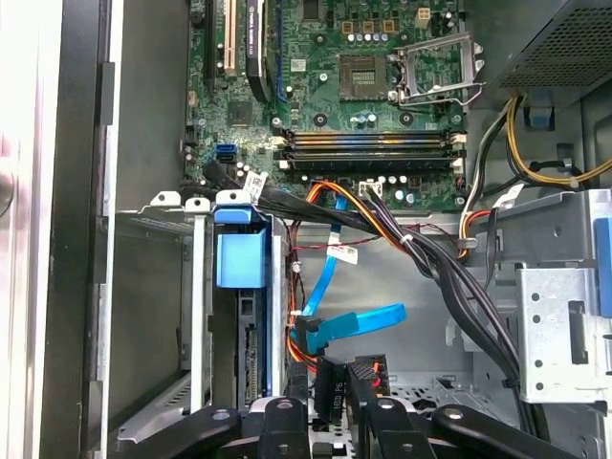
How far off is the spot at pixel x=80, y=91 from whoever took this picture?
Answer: About 17.7 cm.
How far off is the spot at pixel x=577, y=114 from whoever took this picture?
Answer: About 33.4 cm.
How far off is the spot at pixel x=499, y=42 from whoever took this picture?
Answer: About 27.7 cm.
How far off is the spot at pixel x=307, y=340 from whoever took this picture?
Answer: About 23.1 cm.
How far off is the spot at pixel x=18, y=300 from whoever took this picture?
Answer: About 35.1 cm.
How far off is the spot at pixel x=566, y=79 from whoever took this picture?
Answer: About 28.7 cm.
